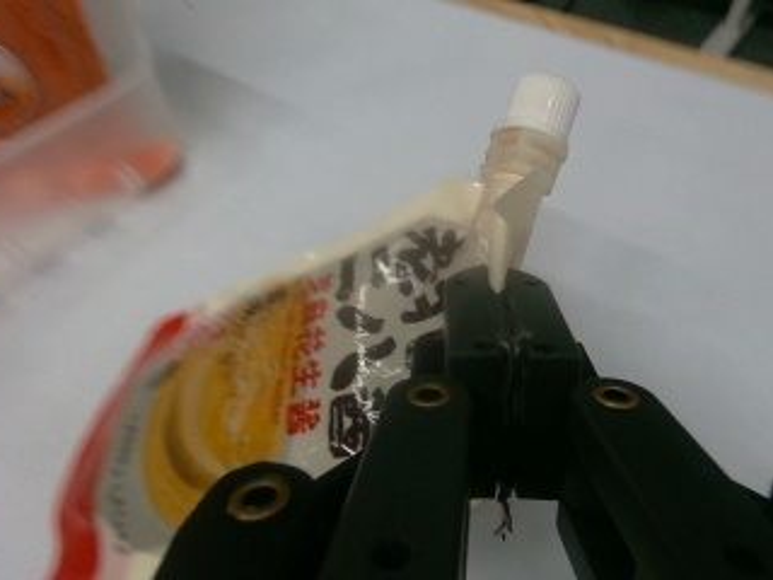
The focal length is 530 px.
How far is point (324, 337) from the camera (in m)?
0.120
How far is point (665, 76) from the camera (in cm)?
26.5
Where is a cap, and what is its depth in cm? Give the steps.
Position in the image: (544, 102)
Opposite edges: (514, 98), (575, 112)
Apparent span = sqrt((575 - 514)^2 + (112 - 98)^2) = 63 px
Real span: about 1.3 cm
Distance from the camera = focal length * real span / apparent span = 530 * 1.3 / 63 = 10.9 cm
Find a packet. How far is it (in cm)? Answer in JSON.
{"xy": [351, 308], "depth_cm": 12.1}
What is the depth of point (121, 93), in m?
0.197
